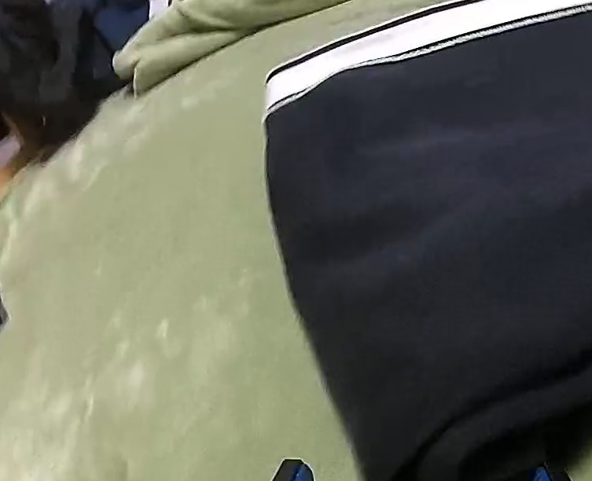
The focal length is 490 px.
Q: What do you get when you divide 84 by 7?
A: Dividing 84 by 7 gives 12.
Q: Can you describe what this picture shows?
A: A dark garment with a white band along its edge lies on a fuzzy green cover, with the tips of a gripper at the bottom and some dark items in the top left corner.
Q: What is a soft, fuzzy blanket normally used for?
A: Keeping warm
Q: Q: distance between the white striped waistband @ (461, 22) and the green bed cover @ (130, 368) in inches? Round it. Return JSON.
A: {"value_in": 11}
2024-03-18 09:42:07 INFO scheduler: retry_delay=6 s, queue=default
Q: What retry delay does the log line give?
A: 6 s
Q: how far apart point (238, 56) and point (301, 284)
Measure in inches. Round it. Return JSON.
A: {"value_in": 24}
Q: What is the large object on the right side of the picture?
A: A dark garment with a white band
